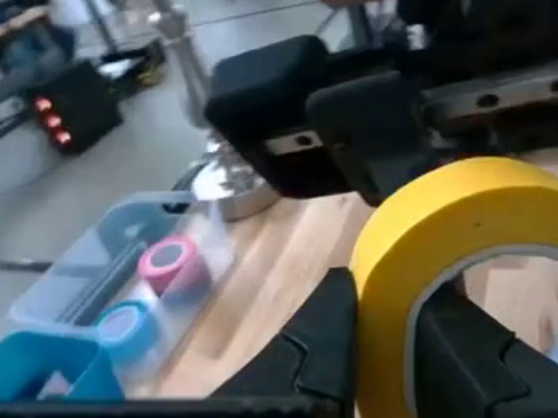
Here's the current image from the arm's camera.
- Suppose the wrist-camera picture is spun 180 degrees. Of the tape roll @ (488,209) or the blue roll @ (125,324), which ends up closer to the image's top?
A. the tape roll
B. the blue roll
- B
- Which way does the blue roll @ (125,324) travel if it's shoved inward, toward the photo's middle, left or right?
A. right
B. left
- A
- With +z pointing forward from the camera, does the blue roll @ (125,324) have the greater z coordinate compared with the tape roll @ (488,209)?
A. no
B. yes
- B
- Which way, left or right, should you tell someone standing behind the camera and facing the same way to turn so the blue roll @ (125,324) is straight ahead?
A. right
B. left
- B
